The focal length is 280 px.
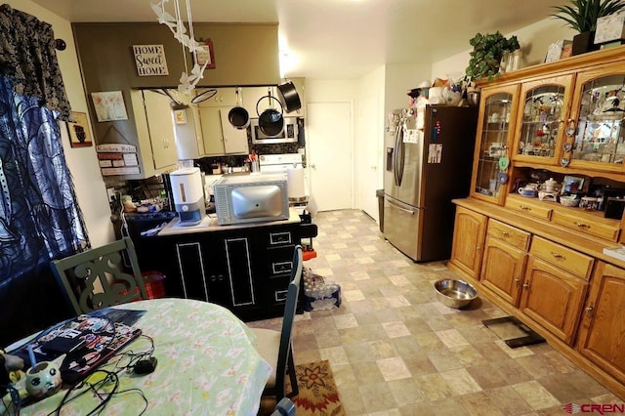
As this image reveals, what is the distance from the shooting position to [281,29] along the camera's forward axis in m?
2.44

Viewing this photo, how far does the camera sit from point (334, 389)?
171 cm

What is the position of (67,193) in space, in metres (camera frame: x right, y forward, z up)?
(-1.50, 1.72, 0.09)

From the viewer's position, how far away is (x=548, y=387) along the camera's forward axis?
1667mm

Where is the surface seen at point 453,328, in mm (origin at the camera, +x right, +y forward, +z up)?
(1108, 2195, -947)

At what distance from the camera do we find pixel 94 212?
2141 millimetres

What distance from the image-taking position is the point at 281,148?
16.0ft

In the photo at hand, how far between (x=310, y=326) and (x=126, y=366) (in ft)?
4.90

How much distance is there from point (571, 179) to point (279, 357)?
7.97ft

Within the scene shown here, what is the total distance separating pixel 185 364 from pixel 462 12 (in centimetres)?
289

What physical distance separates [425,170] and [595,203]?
132 cm

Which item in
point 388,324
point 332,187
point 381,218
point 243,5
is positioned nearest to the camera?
point 243,5

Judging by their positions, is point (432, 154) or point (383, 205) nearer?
point (432, 154)

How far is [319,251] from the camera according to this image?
145 inches

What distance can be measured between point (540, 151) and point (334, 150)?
332 centimetres

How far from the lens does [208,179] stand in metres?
4.21

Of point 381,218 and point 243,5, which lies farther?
point 381,218

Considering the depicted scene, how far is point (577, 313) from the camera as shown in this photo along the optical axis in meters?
1.78

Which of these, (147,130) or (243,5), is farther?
(147,130)

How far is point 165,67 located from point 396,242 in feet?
10.1

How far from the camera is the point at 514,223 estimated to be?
2186mm

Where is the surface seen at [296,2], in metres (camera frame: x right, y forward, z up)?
(-0.11, 1.91, 1.41)

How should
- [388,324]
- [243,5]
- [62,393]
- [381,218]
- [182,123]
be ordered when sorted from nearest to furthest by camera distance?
[62,393] → [243,5] → [388,324] → [182,123] → [381,218]
